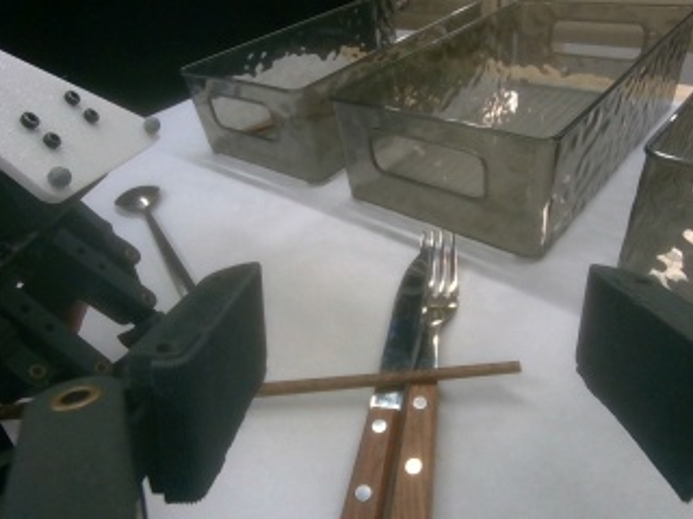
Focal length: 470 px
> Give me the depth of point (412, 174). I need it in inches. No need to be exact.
12
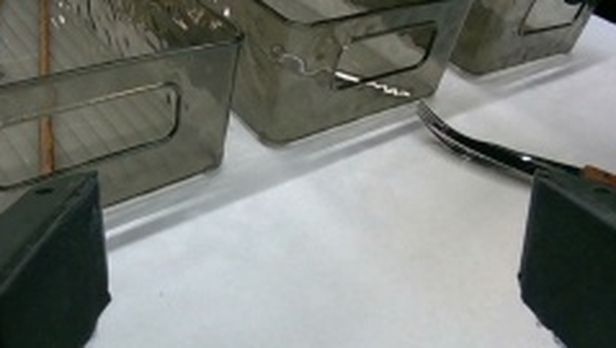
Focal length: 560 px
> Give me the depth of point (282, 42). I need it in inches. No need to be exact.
11
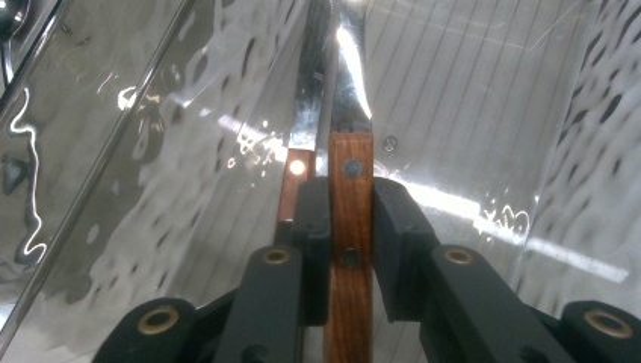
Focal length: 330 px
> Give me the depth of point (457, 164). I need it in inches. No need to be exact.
6
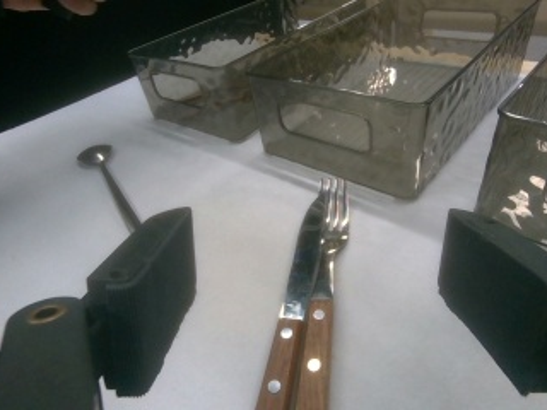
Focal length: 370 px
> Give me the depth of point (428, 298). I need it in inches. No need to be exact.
8
